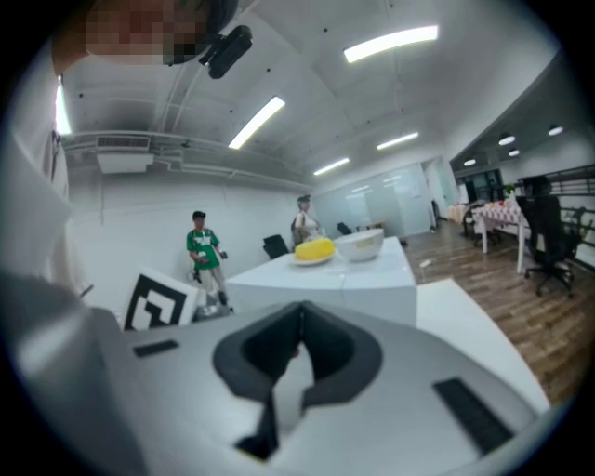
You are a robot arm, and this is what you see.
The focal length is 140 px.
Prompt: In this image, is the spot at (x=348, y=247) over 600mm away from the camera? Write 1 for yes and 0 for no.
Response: 0

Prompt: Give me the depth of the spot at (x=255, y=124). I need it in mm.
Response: 1746

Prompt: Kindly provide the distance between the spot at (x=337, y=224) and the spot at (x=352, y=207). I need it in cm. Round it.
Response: 92

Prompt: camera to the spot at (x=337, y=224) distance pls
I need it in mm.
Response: 5573

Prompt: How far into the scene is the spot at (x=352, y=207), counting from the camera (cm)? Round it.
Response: 516

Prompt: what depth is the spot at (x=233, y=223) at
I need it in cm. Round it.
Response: 328

